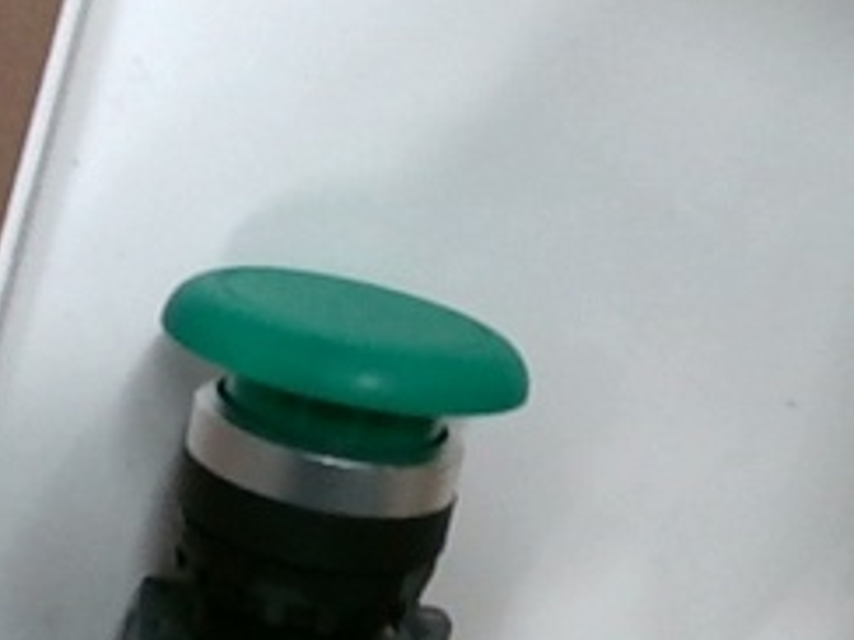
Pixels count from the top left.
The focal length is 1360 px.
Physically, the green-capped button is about 35 millimetres in length.
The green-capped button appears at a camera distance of 130 millimetres.
